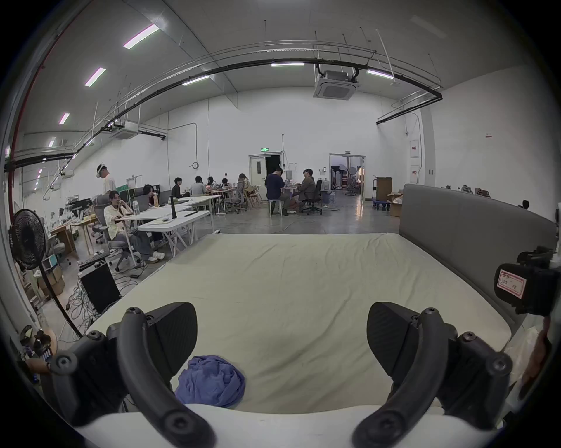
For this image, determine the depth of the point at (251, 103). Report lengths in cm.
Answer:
That's 605.4 cm.
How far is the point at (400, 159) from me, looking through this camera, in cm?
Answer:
The point at (400, 159) sits about 617.7 cm away.
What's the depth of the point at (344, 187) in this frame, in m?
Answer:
Roughly 6.972 m from the viewpoint.
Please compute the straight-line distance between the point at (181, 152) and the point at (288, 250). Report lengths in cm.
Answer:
Just about 836.2 cm.
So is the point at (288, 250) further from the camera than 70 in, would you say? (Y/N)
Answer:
N
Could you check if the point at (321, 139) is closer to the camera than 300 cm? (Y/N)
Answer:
N
